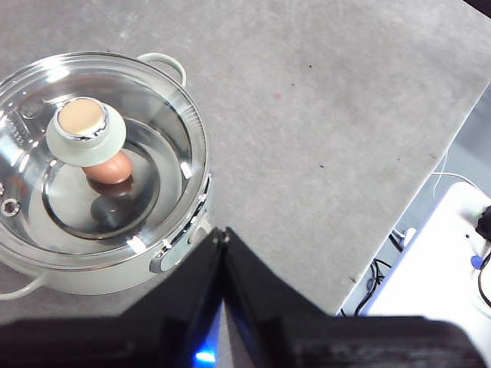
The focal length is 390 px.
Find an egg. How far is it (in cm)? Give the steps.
Position in the image: (112, 168)
Endpoints: (92, 180), (131, 163)
Span in pixels = √((131 - 92)² + (180 - 163)²) = 43 px
Actual span ≈ 4.6 cm
Depth = focal length · actual span / span in pixels = 390 · 4.6 / 43 = 41.7 cm
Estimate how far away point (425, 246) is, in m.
0.634
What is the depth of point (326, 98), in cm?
63.1
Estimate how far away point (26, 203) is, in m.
0.432
